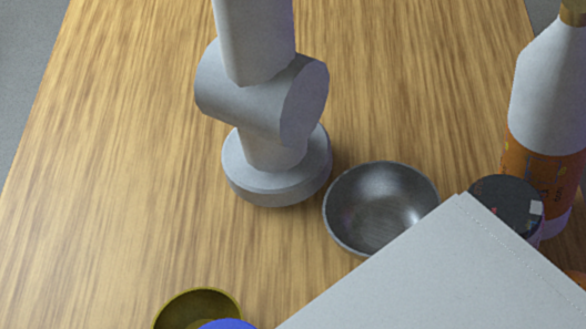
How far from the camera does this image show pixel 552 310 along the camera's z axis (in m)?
0.502

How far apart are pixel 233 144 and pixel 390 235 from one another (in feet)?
0.749

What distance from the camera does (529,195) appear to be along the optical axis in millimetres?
705

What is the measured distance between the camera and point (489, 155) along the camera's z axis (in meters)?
0.884

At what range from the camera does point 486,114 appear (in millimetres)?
927

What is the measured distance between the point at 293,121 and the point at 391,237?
0.593ft

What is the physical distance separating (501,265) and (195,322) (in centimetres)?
37.8

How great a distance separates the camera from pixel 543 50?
2.034ft

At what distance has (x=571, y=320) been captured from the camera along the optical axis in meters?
0.496

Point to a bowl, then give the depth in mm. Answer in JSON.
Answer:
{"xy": [376, 205], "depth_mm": 851}

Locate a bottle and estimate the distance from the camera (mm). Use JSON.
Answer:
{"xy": [557, 108], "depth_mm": 629}

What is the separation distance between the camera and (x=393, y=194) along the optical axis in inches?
33.42

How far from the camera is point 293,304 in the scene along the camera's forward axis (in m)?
0.790

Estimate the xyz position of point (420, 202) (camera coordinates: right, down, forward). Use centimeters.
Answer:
(14.9, 4.5, 82.9)

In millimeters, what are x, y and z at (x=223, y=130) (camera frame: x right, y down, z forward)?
(-93, -46, 964)
